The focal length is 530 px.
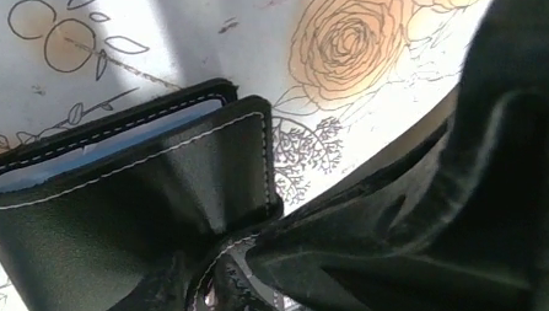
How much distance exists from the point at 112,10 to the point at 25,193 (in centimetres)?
4.6

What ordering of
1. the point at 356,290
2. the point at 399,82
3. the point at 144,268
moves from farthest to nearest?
the point at 399,82 → the point at 144,268 → the point at 356,290

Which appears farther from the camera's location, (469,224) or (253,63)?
(253,63)

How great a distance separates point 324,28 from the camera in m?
0.149

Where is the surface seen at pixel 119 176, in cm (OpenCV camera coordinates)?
(-3.7, 0.5, 12.2)

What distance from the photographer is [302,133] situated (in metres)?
0.166

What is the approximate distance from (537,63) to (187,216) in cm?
10.8

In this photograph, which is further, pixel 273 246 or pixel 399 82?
pixel 399 82

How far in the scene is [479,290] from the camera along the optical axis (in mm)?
92

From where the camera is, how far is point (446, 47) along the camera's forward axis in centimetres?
17.5

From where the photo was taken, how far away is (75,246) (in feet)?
0.414

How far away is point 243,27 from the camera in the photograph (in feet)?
0.447

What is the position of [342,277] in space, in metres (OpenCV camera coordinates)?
(0.014, 0.027, 0.117)

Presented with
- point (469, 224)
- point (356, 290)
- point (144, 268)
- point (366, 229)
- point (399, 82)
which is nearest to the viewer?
point (469, 224)

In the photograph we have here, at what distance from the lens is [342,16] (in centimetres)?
14.9

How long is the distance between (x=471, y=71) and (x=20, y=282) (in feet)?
0.400

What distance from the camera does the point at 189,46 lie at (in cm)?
13.2

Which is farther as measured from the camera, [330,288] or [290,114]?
[290,114]

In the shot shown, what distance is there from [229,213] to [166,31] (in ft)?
0.169

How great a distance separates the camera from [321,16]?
0.146m

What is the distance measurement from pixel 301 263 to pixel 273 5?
0.212ft

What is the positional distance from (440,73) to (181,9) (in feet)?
0.306

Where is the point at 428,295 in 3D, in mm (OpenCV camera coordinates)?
(29, 27, 104)
